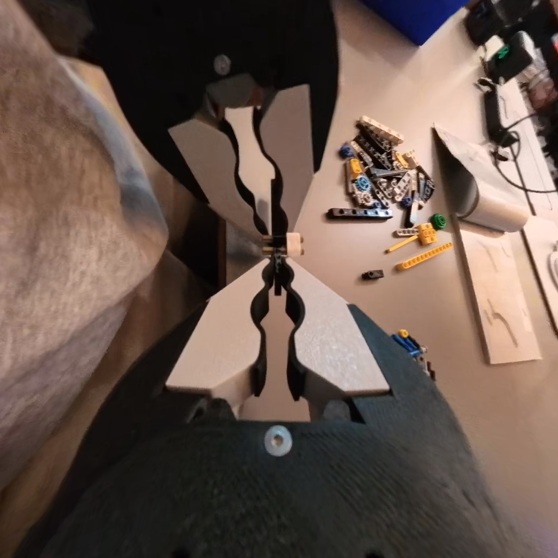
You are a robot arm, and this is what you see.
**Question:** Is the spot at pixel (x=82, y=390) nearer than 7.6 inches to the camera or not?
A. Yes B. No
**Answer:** A. Yes

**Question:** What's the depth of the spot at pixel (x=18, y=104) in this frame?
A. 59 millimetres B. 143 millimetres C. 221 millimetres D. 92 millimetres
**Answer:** D. 92 millimetres

